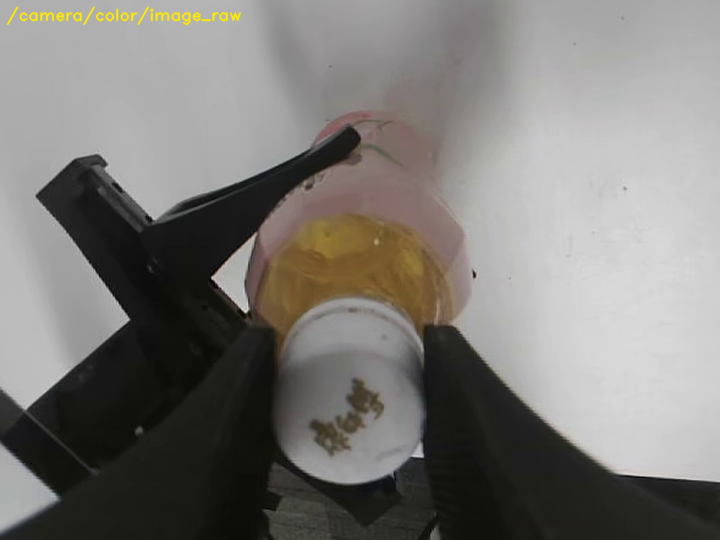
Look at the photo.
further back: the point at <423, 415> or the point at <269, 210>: point at <269, 210>
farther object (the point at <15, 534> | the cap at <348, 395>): cap at <348, 395>
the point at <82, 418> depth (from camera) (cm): 19
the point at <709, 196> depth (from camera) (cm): 28
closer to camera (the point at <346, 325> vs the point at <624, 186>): point at <346, 325>
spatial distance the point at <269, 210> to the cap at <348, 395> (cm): 9
